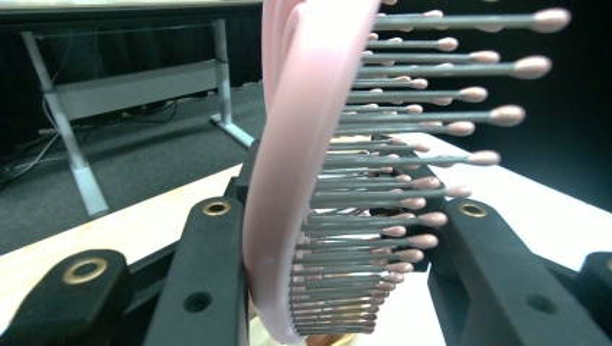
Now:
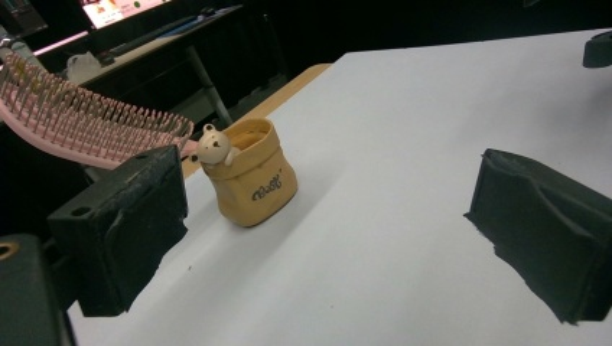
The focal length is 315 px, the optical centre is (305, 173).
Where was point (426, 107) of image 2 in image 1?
hidden
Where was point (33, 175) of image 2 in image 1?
out of view
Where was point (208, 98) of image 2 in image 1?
[216, 72]
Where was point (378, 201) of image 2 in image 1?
out of view
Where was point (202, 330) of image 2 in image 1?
out of view
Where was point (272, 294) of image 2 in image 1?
out of view
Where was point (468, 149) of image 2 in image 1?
out of view
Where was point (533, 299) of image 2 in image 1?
out of view
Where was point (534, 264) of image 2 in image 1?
on the gripper
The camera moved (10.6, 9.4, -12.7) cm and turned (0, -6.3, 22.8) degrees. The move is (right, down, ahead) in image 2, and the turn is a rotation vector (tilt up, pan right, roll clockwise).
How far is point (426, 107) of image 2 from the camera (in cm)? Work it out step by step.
Match in image 1: hidden, so can't triangulate
Estimated depth ~ 38.3 cm
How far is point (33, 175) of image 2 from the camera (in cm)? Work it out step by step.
Match in image 1: out of view, so can't triangulate
Estimated depth ~ 129.7 cm
